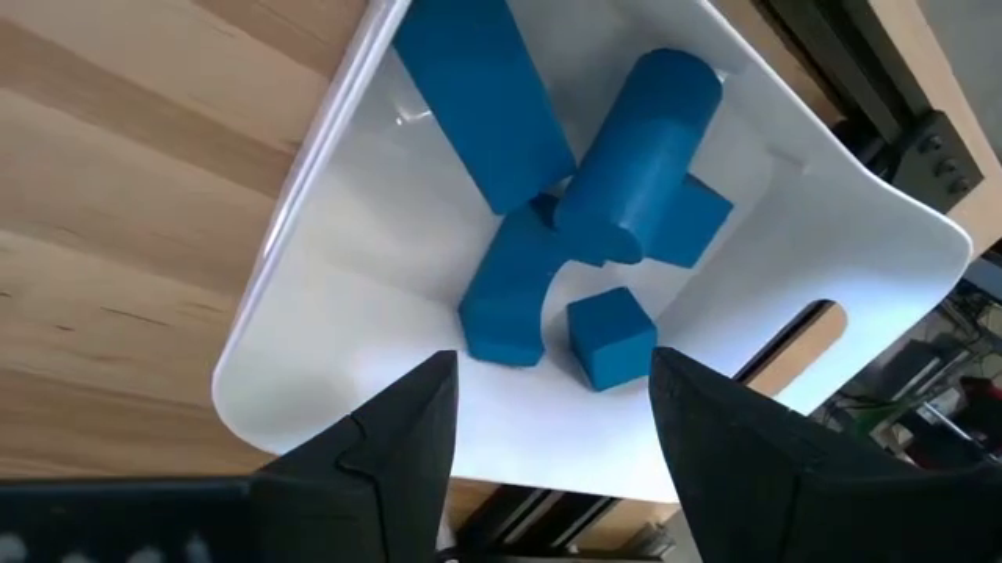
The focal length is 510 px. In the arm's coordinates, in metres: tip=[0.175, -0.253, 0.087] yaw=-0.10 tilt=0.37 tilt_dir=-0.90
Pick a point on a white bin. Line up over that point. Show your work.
White bin: pixel (384, 224)
Going straight down, the gripper lands at: (470, 185)
Gap right in the image ≈ -0.033 m
Gap up in the image ≈ -0.011 m
Image right, in the arm's axes = (cos(yaw), sin(yaw)) = (cos(-0.10), sin(-0.10)) = (0.995, -0.100)
Image up, in the arm's axes = (-sin(yaw), cos(yaw)) = (0.100, 0.995)
Move = gap right × image right + gap up × image up = -0.033 × (0.995, -0.100) + (-0.011) × (0.100, 0.995) = (-0.034, -0.008) m
Goal = tip + move = (0.175, -0.253) + (-0.034, -0.008) = (0.141, -0.261) m
Distance to move = √((-0.034)² + (-0.008)²) = 0.035 m
Lined up before the move (within 0.02 m)? 0.035 ≥ 0.02, so no
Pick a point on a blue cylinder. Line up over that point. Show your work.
Blue cylinder: pixel (634, 164)
Going straight down, the gripper lands at: (470, 185)
Gap right in the image ≈ 0.040 m
Gap up in the image ≈ 0.021 m
Image right, in the arm's axes = (cos(yaw), sin(yaw)) = (cos(-0.10), sin(-0.10)) = (0.995, -0.100)
Image up, in the arm's axes = (-sin(yaw), cos(yaw)) = (0.100, 0.995)
Move = gap right × image right + gap up × image up = 0.040 × (0.995, -0.100) + 0.021 × (0.100, 0.995) = (0.042, 0.017) m
Goal = tip + move = (0.175, -0.253) + (0.042, 0.017) = (0.217, -0.236) m
Distance to move = √(0.042² + 0.017²) = 0.045 m
Lined up before the move (within 0.02 m)? 0.045 ≥ 0.02, so no
